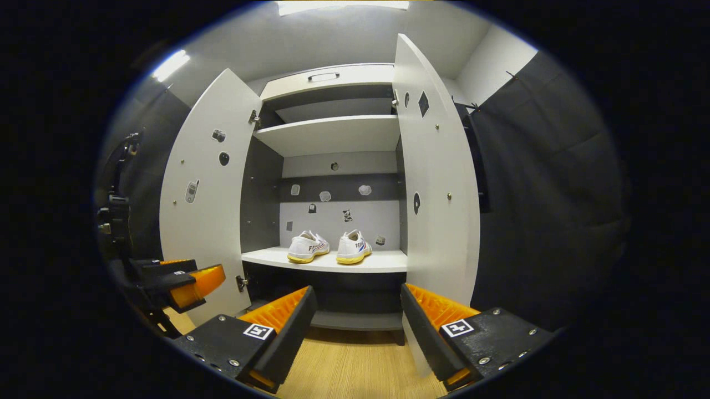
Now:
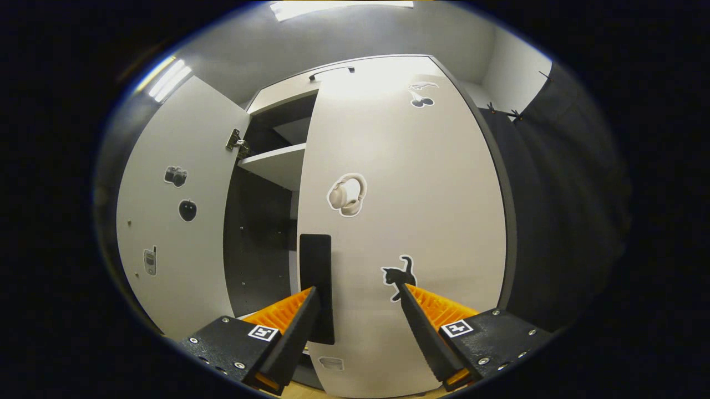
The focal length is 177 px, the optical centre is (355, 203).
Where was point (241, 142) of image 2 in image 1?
[257, 118]
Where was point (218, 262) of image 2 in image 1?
[236, 200]
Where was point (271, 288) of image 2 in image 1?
[266, 228]
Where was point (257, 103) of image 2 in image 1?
[266, 92]
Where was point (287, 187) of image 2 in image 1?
[281, 153]
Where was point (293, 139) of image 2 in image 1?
[288, 119]
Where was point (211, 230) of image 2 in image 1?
[235, 175]
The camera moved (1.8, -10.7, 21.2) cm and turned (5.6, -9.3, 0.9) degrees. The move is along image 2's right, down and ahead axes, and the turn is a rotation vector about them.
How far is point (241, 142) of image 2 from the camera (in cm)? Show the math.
In image 1: (257, 118)
Lens distortion: too large to triangulate
Depth ≈ 34.4 cm
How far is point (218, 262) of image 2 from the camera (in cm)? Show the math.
In image 1: (236, 200)
Lens distortion: too large to triangulate
Depth ≈ 27.9 cm
